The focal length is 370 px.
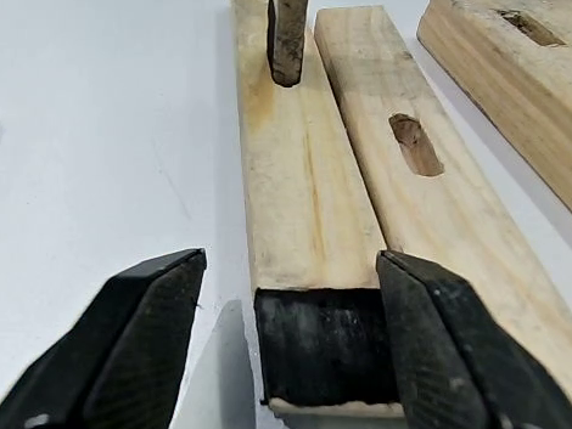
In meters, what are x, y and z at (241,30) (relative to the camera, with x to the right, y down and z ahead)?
(-0.019, -0.080, 0.168)

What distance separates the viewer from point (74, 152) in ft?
0.512

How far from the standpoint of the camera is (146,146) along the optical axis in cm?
15.8

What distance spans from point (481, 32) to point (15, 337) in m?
0.212

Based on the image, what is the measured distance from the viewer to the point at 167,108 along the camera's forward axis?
0.571 feet

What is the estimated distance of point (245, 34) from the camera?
0.547ft

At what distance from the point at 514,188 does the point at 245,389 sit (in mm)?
125

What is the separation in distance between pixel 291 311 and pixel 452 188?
66 millimetres

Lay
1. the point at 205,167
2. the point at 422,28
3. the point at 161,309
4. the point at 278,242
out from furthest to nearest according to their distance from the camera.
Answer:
the point at 422,28 → the point at 205,167 → the point at 278,242 → the point at 161,309

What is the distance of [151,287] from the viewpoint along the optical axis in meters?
0.070

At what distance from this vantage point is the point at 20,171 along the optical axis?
148 mm

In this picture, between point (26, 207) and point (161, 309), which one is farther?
point (26, 207)

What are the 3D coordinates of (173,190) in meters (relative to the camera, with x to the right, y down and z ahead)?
(-0.043, -0.009, 0.143)

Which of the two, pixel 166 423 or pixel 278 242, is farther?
pixel 278 242

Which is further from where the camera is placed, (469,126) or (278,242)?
(469,126)

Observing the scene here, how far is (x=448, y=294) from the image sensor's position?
2.57 inches

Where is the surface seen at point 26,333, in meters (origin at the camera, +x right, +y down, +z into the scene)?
(-0.075, 0.035, 0.107)

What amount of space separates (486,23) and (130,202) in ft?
0.568

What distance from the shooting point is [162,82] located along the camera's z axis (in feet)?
0.615

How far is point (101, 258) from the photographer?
12.4cm

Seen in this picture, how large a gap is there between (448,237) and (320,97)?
7.1cm

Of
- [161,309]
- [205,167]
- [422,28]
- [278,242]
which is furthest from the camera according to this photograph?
[422,28]

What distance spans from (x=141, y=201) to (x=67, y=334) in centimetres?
8.5
